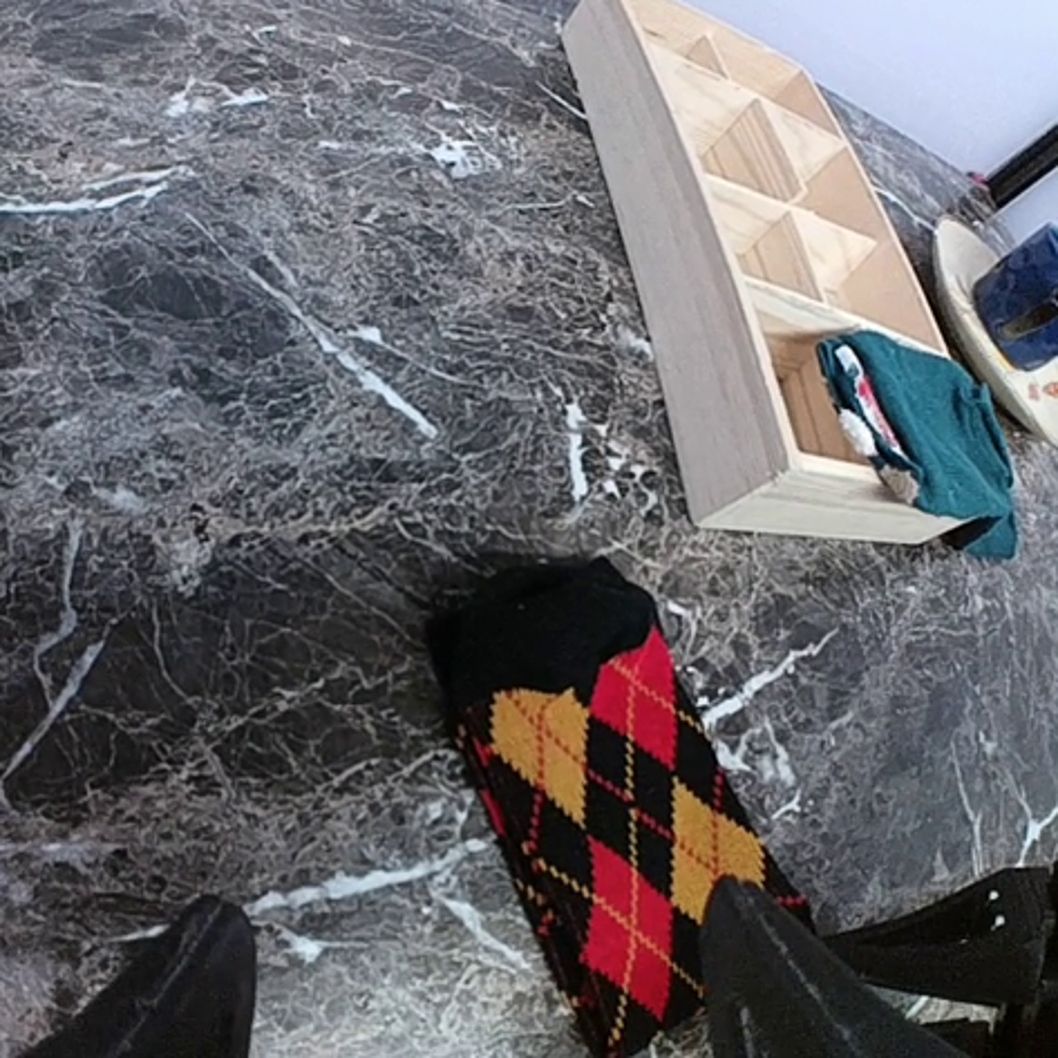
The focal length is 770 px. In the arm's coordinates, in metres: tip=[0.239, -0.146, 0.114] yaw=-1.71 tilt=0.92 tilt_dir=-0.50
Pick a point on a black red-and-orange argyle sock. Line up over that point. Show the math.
Black red-and-orange argyle sock: at (611, 806)
Going straight down, the gripper lands at: (301, 885)
Offset right in the image ≈ 0.089 m
Offset up in the image ≈ 0.022 m
Image right, in the arm's axes = (cos(yaw), sin(yaw)) = (cos(-1.71), sin(-1.71)) = (-0.139, -0.990)
Image up, in the arm's axes = (-sin(yaw), cos(yaw)) = (0.990, -0.139)
Move = offset right * image right + offset up * image up = 0.089 * (-0.139, -0.990) + 0.022 * (0.990, -0.139) = (0.009, -0.091) m
Target = tip + move = (0.239, -0.146) + (0.009, -0.091) = (0.248, -0.237) m
Distance to move = sqrt(0.009^2 + (-0.091)^2) = 0.091 m
Lined up already (within 0.02 m)? 0.091 >= 0.02, so no
